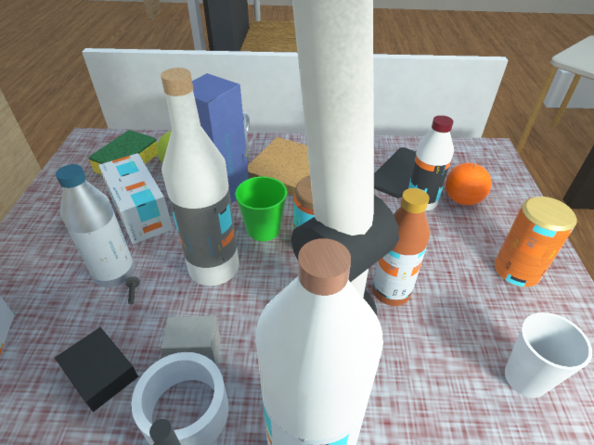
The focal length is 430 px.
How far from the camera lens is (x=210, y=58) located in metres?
0.967

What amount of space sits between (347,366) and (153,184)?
1.654 feet

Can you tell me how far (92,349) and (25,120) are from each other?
2.228 m

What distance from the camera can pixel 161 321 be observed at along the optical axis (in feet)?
1.881

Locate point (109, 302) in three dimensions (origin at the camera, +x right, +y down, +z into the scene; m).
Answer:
(-0.262, 0.112, 0.595)

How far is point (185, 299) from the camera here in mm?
599

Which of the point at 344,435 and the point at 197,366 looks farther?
the point at 197,366

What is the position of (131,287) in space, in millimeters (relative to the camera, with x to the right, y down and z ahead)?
(-232, 92, 598)

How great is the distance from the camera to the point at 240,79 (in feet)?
3.275

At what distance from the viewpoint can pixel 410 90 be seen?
1001mm

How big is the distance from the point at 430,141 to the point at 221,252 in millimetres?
360

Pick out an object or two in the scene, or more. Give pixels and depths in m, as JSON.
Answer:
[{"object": "phone", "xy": [395, 173], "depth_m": 0.799}, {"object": "box", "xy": [96, 368], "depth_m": 0.494}, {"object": "bottle", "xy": [433, 159], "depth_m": 0.665}, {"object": "cup", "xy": [551, 346], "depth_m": 0.499}]

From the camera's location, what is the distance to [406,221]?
49.9 centimetres

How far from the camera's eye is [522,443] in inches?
18.25

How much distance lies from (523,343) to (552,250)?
0.543 ft

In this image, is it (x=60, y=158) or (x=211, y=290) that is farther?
(x=60, y=158)

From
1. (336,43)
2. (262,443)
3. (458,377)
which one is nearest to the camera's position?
(336,43)

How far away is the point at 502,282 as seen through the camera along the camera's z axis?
24.58 inches
